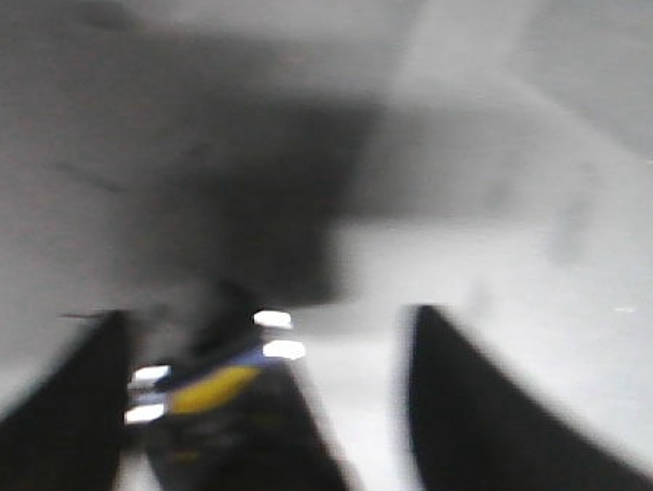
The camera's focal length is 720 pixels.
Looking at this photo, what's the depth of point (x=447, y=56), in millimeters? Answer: 152 mm
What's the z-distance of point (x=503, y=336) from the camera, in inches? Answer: 6.6 in
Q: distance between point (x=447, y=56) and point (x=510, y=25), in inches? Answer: 0.6 in
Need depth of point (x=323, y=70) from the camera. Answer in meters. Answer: 0.147 m
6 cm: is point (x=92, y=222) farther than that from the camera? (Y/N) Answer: Y
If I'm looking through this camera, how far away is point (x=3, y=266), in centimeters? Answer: 14.1 cm
